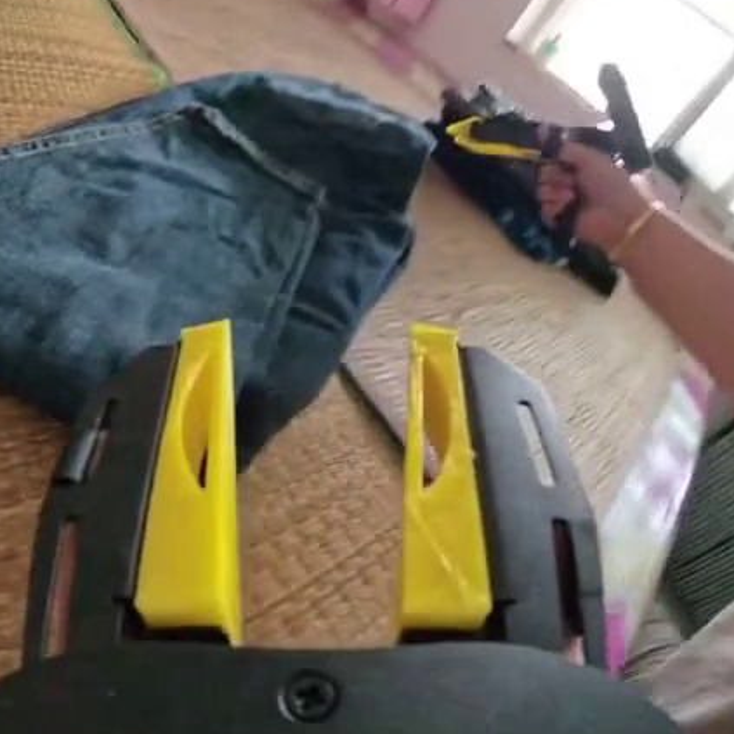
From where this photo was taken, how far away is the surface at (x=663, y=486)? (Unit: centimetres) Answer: 66.1
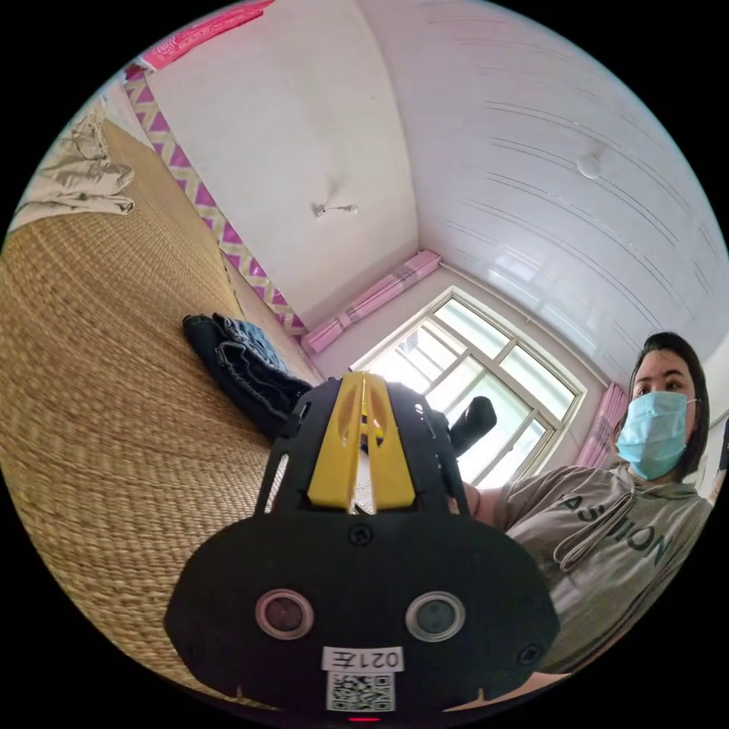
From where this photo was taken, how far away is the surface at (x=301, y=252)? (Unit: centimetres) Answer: 238.0
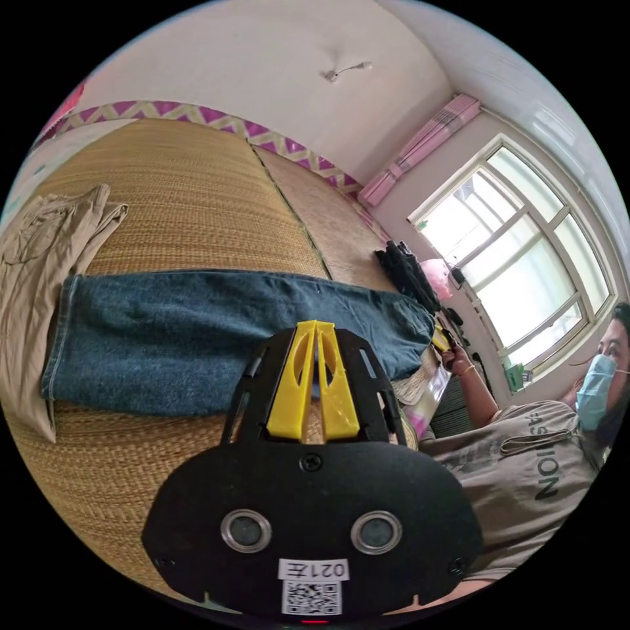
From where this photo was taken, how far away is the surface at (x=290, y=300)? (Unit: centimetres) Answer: 40.2
